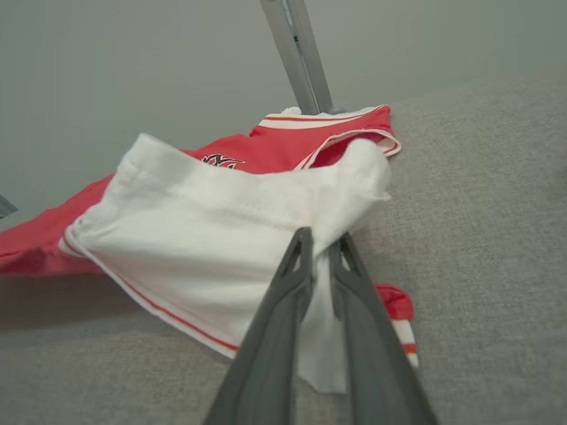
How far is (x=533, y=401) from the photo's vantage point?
0.284ft

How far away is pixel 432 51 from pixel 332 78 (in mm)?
180

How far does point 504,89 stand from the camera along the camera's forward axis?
0.224 meters

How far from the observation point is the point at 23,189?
2.798 feet

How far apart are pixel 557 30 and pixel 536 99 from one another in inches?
16.32

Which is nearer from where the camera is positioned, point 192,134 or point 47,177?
point 192,134

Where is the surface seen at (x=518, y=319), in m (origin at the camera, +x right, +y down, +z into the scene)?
(0.092, 0.042, 0.104)

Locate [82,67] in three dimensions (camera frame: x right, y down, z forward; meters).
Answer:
(-0.391, -0.284, 0.587)

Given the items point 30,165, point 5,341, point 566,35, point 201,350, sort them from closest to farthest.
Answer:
point 201,350 < point 5,341 < point 566,35 < point 30,165

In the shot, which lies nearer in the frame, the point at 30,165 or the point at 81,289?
the point at 81,289

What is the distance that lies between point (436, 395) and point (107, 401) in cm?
16.3

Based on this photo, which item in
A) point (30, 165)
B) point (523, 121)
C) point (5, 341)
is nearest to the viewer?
point (523, 121)

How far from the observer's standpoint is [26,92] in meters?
0.642

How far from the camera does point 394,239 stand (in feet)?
0.502

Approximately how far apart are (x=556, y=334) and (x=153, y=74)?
67.2 cm

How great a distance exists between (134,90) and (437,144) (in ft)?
2.000

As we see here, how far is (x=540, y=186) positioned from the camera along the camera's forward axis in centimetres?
14.2

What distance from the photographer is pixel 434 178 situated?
175 mm

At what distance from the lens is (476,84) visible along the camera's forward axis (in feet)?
0.810

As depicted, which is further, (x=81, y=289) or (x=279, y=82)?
(x=279, y=82)

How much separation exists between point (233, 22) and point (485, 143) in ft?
1.552

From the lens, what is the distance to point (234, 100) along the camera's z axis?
1.936 ft

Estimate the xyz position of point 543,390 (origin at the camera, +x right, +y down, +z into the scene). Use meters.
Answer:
(0.088, 0.061, 0.088)
